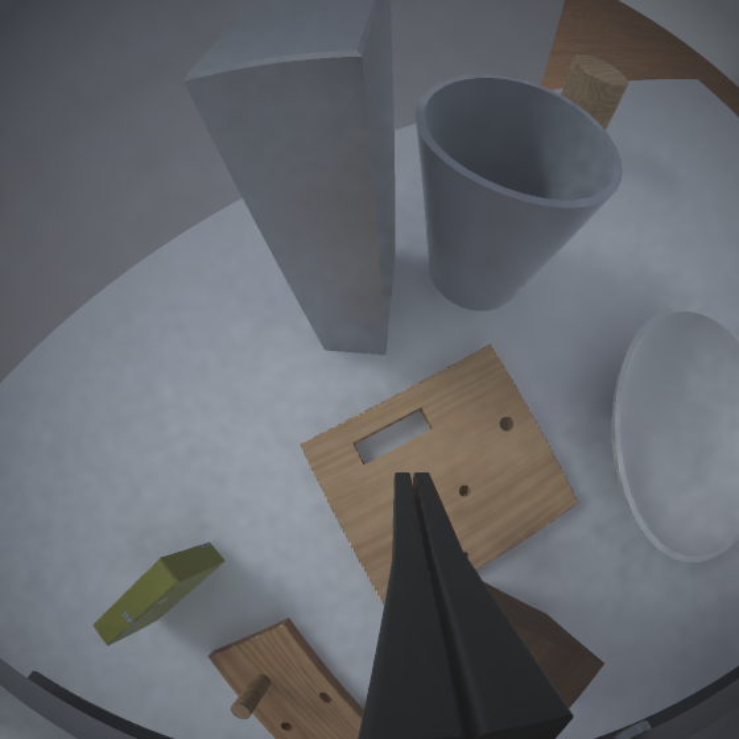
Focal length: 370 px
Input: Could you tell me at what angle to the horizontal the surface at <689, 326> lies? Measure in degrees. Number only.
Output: 60
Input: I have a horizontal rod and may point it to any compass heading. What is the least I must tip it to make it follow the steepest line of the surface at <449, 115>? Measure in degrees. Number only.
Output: 83
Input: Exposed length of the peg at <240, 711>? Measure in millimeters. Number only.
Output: 31
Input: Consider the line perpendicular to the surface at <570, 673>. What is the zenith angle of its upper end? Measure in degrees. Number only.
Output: 0
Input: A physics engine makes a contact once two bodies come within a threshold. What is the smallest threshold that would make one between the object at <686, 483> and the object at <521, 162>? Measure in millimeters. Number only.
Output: 55
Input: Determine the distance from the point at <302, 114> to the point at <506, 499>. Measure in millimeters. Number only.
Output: 160
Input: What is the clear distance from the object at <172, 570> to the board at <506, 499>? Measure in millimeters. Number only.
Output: 64
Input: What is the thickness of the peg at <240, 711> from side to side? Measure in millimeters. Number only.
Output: 9
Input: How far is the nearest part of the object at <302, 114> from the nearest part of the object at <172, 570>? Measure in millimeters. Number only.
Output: 116
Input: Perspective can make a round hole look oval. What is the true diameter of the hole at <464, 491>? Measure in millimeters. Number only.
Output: 5
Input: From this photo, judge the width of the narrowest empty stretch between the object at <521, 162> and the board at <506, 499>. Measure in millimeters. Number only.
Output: 20
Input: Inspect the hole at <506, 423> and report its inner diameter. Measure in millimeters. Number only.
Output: 7
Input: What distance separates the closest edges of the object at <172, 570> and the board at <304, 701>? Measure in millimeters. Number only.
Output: 32
